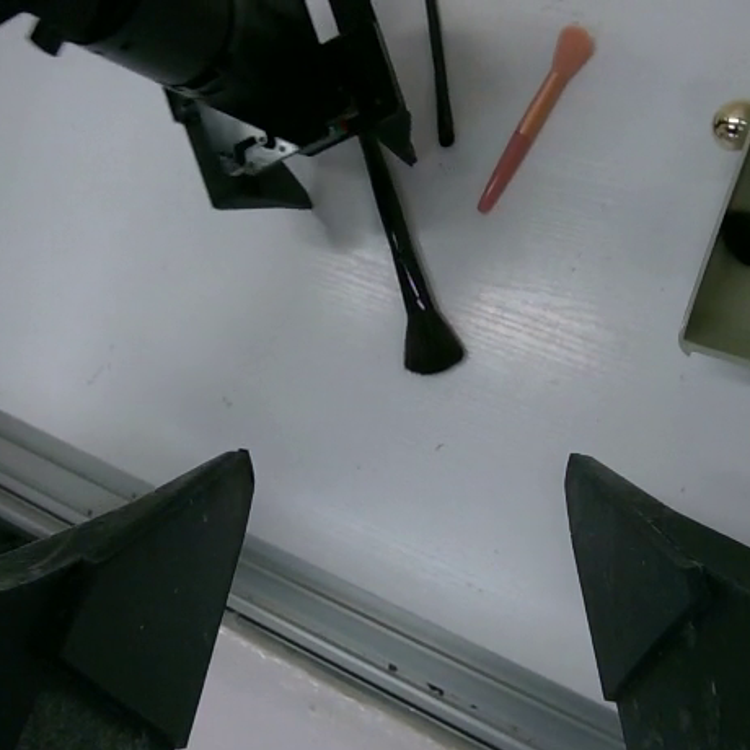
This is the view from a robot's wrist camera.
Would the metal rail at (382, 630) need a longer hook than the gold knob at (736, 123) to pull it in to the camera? Yes.
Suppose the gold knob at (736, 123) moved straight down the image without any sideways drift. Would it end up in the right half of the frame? Yes.
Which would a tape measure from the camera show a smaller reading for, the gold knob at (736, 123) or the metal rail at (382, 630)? The gold knob.
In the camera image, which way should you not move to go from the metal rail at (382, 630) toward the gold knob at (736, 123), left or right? Left.
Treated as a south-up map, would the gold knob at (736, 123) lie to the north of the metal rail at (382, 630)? No.
